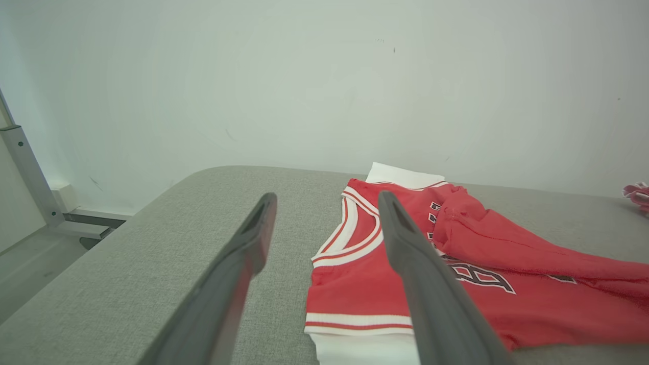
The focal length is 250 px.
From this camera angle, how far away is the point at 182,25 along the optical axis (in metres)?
0.573

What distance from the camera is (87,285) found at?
0.793 ft

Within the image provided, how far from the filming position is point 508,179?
2.161 feet

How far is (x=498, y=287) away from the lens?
237 millimetres

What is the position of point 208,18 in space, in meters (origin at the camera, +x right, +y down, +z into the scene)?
(-0.266, -0.379, 0.565)

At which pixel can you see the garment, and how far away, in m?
(508, 253), 0.263 m

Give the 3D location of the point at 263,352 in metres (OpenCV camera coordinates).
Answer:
(-0.049, 0.139, 0.191)

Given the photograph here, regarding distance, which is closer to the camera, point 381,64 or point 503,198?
point 503,198

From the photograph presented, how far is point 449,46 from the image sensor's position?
552 mm

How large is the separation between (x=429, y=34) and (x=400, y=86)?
0.120 metres

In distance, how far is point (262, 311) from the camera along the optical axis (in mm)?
220

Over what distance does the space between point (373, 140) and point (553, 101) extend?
1.447ft

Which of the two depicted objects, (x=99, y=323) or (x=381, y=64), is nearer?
(x=99, y=323)

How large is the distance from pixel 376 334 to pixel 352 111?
520mm

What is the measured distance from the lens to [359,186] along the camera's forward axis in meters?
0.393

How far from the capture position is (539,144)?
0.616 meters

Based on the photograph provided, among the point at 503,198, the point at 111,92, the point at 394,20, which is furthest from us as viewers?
the point at 111,92

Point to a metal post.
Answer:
(27,167)

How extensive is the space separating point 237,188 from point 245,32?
38.4cm
